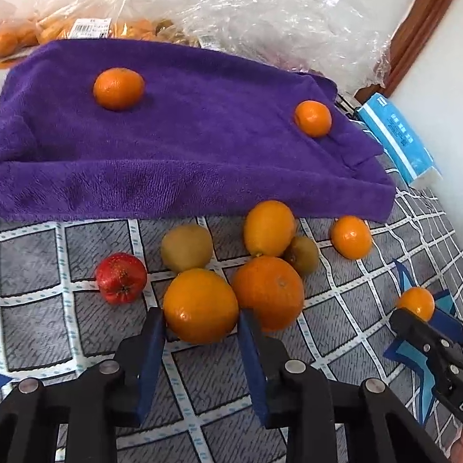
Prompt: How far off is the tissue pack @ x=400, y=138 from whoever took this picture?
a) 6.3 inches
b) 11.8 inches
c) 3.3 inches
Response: b

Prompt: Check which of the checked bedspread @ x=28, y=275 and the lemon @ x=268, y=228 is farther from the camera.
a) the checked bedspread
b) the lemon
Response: b

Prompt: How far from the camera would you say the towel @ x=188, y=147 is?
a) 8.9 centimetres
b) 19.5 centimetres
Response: b

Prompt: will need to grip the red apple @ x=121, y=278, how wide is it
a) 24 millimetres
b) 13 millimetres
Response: a

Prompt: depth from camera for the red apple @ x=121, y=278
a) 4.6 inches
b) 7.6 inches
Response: a

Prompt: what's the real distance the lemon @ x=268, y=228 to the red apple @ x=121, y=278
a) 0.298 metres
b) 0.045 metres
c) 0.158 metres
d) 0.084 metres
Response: d

